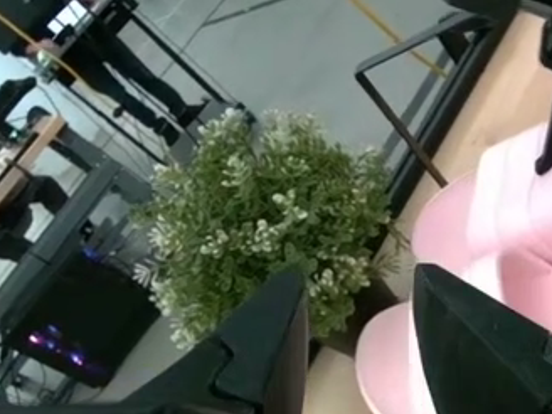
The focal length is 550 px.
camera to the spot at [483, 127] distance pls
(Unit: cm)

About 51cm.

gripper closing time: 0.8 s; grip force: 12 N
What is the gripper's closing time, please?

0.8 s

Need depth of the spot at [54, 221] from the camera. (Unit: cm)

About 256cm.

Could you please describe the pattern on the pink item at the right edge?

It has pale, whitish stripes across the pink.

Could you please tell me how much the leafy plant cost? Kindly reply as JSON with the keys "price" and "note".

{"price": null, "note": "The plant's price can't be told from the photo."}

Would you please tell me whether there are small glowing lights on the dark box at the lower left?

Yes, small purple and blue lights are glowing on it.

